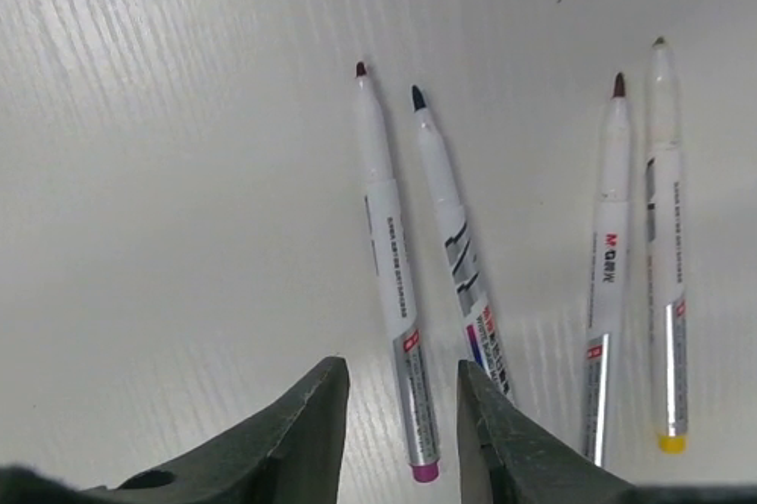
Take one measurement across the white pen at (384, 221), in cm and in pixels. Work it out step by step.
Real span ≈ 13.4 cm
Edges: (359, 62), (427, 482)
Span in pixels = √((427 - 359)² + (482 - 62)²) = 425 px
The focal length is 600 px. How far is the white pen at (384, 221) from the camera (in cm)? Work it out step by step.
Distance = focal length × real span / span in pixels = 600 × 13.4 / 425 = 18.9 cm
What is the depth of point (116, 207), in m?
0.177
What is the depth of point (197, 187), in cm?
17.6
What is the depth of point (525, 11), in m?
0.165
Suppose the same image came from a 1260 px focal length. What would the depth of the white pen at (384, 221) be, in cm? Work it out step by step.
Distance = focal length × real span / span in pixels = 1260 × 13.4 / 425 = 39.7 cm
